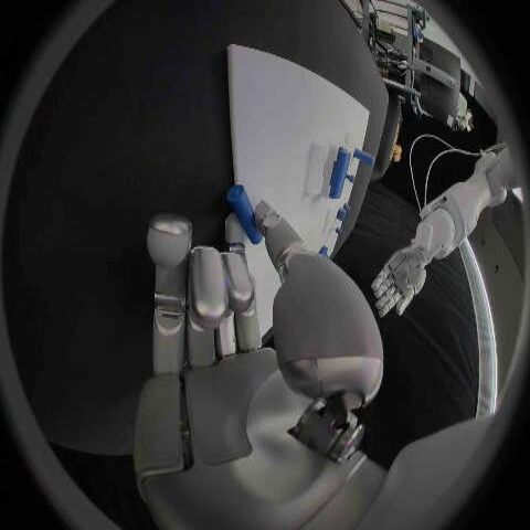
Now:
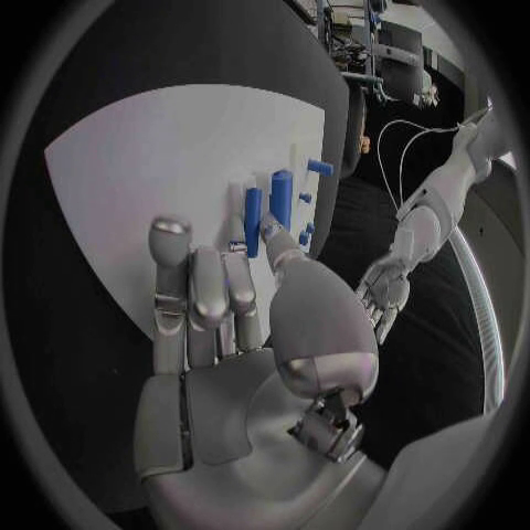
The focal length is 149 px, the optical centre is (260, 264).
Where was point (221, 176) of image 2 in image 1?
[311, 133]
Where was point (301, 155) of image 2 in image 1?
[351, 142]
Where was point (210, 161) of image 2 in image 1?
[308, 120]
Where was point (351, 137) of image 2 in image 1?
[386, 141]
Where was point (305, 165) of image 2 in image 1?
[352, 151]
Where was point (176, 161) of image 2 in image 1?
[294, 110]
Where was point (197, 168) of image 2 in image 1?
[302, 121]
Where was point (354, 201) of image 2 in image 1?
[380, 206]
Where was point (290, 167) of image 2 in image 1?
[344, 148]
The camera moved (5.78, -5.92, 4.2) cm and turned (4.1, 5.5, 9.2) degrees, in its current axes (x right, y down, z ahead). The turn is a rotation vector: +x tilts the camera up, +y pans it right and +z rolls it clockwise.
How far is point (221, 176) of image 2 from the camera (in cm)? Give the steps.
Match in image 1: (311, 133)
Lens distortion: too large to triangulate
Estimated depth ≈ 11.3 cm
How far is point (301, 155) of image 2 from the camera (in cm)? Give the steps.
Match in image 1: (351, 142)
Lens distortion: too large to triangulate
Estimated depth ≈ 20.5 cm
